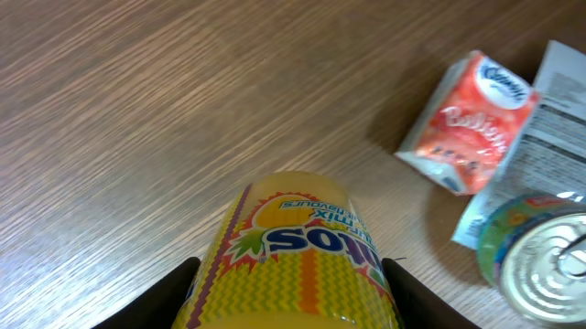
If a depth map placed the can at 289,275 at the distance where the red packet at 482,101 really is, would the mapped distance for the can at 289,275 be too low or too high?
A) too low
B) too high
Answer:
B
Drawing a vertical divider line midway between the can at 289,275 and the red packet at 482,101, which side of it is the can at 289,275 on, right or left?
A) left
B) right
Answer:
A
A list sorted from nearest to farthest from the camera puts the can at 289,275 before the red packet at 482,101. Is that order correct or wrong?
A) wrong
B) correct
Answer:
B
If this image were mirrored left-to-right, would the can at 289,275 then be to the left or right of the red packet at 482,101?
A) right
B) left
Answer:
A
